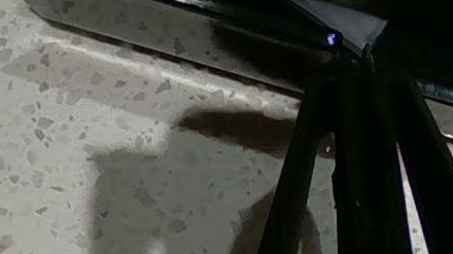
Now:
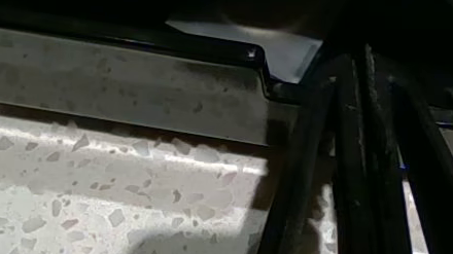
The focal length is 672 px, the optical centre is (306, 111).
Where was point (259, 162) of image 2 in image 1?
hidden
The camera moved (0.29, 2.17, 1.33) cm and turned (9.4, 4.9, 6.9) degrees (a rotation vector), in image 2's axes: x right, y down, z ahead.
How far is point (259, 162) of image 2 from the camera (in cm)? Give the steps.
Same point in image 1: hidden, so can't triangulate
Depth ≈ 17.4 cm
